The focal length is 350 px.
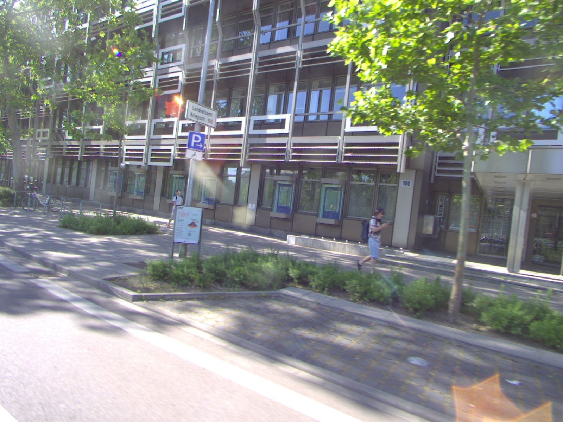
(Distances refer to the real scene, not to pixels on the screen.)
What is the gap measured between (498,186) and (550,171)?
315 cm

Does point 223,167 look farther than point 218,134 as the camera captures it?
Yes

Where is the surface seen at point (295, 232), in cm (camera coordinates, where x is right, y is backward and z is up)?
(68, -1629, -100)

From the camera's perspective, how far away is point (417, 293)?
19.7 feet

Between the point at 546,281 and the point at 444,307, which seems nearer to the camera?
the point at 444,307

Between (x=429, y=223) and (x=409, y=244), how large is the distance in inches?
65.6

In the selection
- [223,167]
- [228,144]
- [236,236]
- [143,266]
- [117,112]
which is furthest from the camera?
[223,167]

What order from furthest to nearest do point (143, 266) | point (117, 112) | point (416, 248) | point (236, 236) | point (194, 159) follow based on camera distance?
point (236, 236), point (416, 248), point (117, 112), point (194, 159), point (143, 266)

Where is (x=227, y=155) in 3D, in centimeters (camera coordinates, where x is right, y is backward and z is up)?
(-292, -1879, 284)

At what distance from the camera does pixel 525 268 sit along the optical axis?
1146 cm

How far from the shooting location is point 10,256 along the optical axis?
727 centimetres

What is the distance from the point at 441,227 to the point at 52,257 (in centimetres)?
1479

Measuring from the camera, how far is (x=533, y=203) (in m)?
13.8

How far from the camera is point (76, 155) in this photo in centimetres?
2544

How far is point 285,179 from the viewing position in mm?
16225

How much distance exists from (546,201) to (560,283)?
5.97m

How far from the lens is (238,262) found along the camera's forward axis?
749 cm

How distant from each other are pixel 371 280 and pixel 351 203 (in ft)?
27.7

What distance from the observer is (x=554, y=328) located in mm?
4861

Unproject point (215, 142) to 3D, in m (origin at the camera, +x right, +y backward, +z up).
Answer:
(-3.40, -17.94, 3.39)

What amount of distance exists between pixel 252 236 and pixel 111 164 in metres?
16.5

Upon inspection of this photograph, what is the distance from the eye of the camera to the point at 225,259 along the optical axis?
8.08 m

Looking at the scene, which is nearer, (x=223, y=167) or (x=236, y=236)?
(x=236, y=236)
